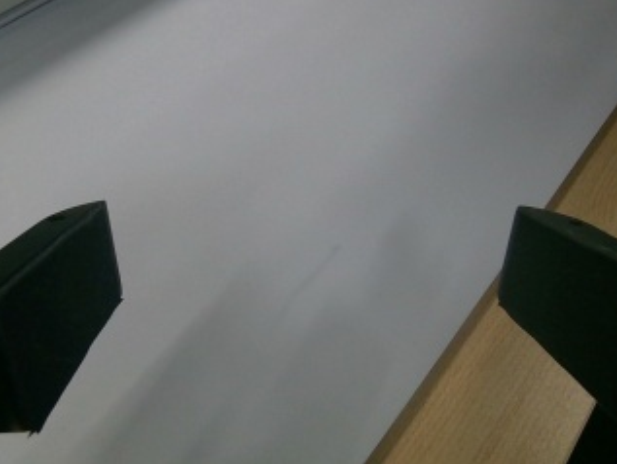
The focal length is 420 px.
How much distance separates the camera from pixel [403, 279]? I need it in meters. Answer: 0.140 m.
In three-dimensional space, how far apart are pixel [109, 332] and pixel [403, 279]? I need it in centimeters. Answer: 9.4 cm.
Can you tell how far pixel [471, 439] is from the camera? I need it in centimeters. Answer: 13.0 cm.
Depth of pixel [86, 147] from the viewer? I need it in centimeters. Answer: 15.9 cm.
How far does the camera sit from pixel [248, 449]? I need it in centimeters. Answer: 11.2 cm.
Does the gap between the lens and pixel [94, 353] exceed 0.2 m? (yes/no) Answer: No.
